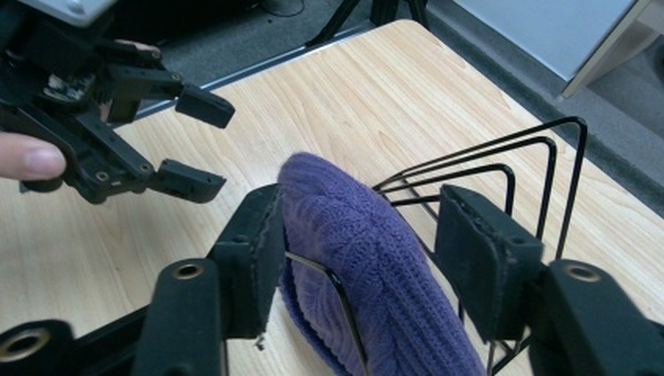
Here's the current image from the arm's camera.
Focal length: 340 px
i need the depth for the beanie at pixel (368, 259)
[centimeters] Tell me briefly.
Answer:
11.0 centimetres from the camera.
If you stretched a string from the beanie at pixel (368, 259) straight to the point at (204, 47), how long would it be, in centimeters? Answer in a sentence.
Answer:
They're about 152.3 centimetres apart.
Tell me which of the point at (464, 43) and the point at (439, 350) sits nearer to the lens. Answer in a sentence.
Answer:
The point at (439, 350) is closer to the camera.
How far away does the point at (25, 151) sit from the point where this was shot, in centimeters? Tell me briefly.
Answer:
15.9 centimetres or so.
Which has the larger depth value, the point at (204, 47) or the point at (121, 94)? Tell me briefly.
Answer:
Looks like the point at (204, 47).
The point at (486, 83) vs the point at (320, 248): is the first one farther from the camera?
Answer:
yep
